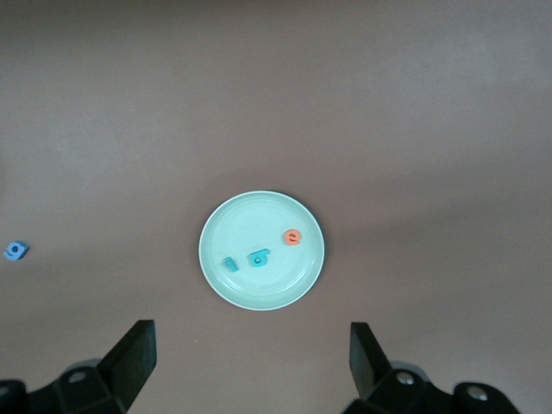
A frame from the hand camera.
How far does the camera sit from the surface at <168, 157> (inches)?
20.5 inches
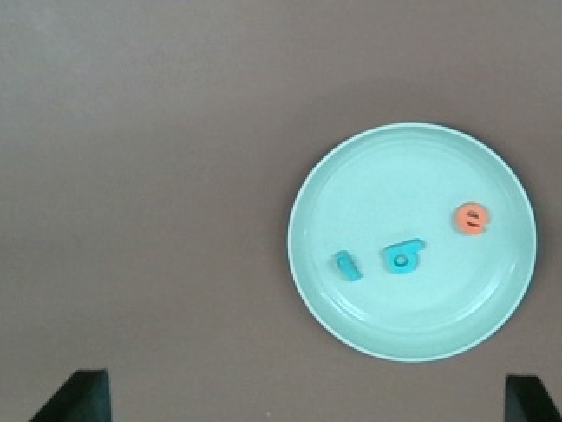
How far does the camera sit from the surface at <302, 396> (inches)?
23.9 inches
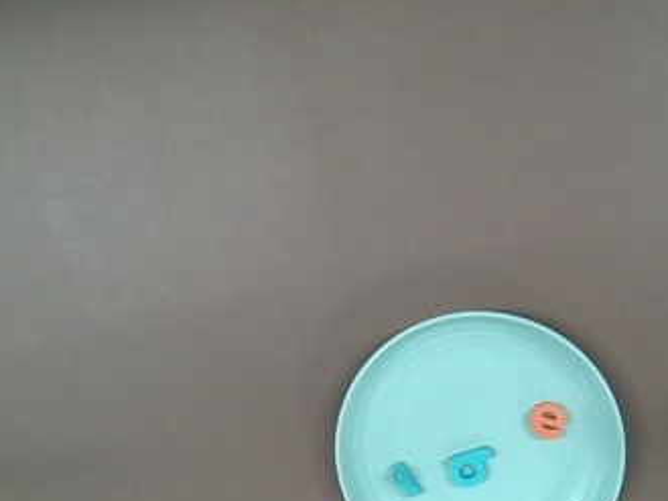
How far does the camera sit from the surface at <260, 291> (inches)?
22.5 inches
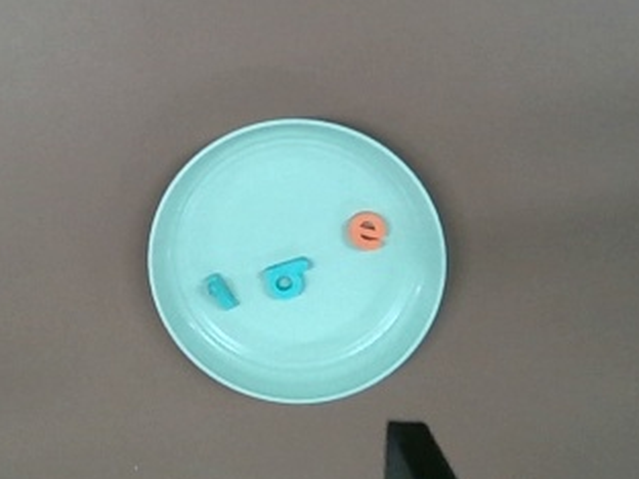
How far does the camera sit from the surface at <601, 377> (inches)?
23.2 inches
